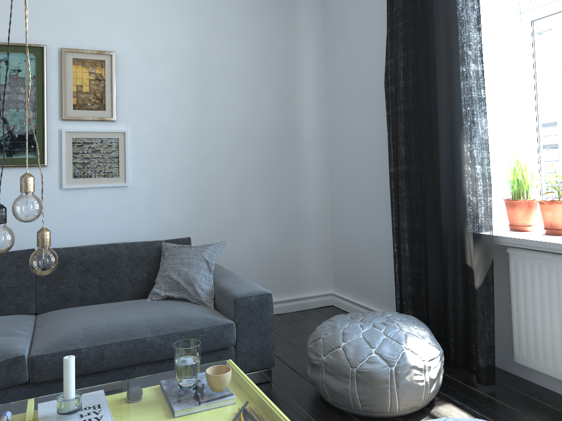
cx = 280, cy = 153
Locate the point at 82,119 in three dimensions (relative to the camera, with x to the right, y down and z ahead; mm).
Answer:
(-1369, -232, 3326)

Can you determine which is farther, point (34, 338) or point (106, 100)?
point (106, 100)

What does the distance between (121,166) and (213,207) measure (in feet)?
2.44

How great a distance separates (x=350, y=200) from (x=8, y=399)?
8.44 feet

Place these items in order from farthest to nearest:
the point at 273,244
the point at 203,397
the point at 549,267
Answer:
the point at 203,397 > the point at 273,244 > the point at 549,267

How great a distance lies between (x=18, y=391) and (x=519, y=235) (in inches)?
97.9

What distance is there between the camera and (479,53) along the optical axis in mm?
2541

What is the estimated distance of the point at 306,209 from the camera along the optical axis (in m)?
4.05

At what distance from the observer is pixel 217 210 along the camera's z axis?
3.72 metres

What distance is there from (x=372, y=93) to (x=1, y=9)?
2.60 meters

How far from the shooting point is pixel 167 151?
11.8ft

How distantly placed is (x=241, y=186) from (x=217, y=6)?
1428 millimetres

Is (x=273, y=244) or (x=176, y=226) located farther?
(x=273, y=244)

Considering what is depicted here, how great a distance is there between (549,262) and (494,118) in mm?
913

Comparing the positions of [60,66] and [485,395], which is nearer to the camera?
[485,395]

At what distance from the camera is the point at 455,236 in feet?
8.75

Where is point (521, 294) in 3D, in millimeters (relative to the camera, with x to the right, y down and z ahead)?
(1229, 723, 2473)

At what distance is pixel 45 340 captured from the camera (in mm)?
2279

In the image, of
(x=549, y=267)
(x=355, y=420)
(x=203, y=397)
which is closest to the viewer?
(x=355, y=420)

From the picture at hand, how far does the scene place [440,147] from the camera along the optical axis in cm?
274

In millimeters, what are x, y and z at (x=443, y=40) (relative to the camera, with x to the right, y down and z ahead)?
(916, -637, 2730)

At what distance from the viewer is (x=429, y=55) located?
9.35 feet

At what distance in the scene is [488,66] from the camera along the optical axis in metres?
2.87
